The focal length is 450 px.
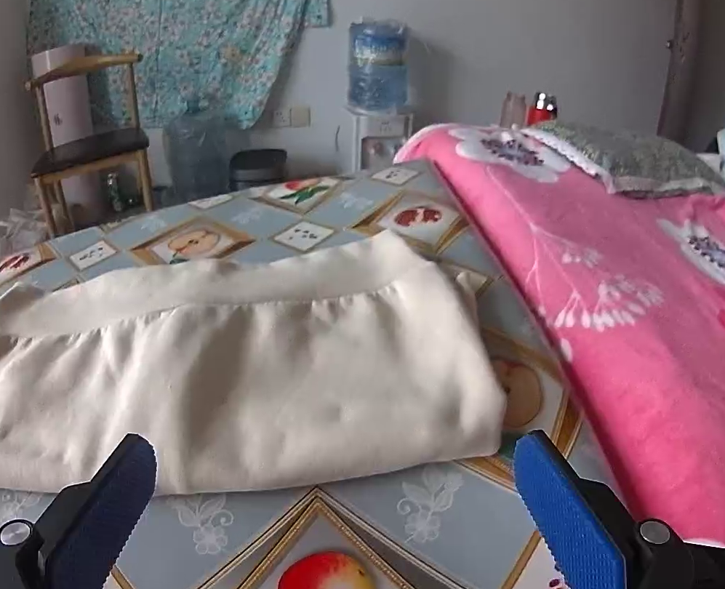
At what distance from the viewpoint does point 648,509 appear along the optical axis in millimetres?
259

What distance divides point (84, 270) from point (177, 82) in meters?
1.57

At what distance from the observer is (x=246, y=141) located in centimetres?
192.3

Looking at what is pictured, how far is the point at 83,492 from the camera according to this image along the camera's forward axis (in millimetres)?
74

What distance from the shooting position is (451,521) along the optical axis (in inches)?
10.23

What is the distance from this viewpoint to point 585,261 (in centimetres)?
48.0

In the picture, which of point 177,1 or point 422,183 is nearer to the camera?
point 422,183

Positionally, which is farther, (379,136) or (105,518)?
(379,136)

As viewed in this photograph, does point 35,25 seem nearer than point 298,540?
No

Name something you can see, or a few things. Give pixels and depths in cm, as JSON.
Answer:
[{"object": "pink blanket", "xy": [688, 334], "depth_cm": 37.5}, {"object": "cream garment", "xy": [215, 377], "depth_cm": 30.8}]

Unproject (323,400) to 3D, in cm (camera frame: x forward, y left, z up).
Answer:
(30.9, 2.7, -7.4)

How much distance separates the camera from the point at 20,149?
141.2 centimetres

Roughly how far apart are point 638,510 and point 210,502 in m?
0.31

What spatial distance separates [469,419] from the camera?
28.5 cm

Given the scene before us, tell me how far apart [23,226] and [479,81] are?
2.09 meters

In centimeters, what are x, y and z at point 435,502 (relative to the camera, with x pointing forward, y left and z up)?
(27.2, -5.0, -13.7)

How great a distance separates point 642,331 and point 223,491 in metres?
0.39

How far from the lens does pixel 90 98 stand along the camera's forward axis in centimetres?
159.1
